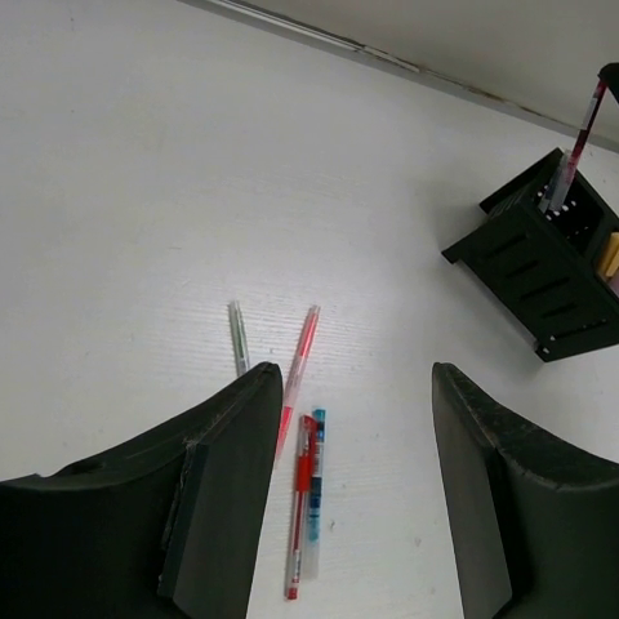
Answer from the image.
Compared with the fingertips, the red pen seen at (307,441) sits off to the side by 54 mm left.
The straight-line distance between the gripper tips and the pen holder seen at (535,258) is 399 mm.
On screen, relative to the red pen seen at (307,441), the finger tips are higher.
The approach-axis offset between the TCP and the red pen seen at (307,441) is 115 mm.
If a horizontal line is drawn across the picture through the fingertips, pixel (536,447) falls below it.
